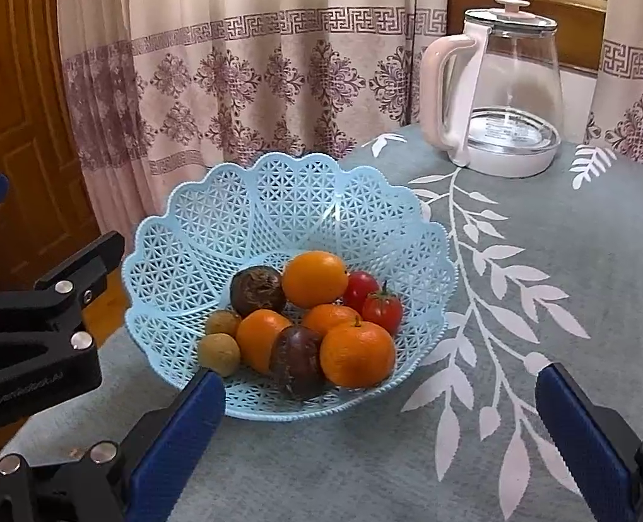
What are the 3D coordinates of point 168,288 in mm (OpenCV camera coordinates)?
(-108, 19, 259)

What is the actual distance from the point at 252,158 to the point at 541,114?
2.057ft

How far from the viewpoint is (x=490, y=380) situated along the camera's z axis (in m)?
0.216

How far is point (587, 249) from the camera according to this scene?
290 mm

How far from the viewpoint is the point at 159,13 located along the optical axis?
888 mm

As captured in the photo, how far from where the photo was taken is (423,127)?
39.4cm

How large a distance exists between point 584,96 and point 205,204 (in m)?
0.572

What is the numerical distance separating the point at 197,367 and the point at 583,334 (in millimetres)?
261

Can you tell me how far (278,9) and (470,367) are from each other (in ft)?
2.462

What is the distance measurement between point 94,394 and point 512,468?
27.0 cm

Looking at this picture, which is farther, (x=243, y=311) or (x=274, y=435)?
(x=243, y=311)

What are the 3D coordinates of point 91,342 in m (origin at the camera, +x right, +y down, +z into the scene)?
(-0.071, 0.025, 0.103)

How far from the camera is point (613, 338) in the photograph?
21.7 centimetres

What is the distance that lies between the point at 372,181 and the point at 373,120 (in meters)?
0.420

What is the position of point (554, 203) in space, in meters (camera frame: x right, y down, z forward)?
(0.242, -0.061, 0.351)

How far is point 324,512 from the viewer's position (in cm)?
16.7

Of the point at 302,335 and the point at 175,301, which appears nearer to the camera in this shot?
the point at 302,335

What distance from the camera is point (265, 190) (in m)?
0.316

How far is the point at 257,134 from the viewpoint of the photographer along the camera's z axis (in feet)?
2.703

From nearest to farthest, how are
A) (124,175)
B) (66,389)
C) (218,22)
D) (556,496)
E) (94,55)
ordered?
1. (66,389)
2. (556,496)
3. (218,22)
4. (94,55)
5. (124,175)

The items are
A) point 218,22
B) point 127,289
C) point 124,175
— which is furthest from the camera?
point 124,175

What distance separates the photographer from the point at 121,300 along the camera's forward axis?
4.592 ft

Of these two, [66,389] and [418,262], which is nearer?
[66,389]
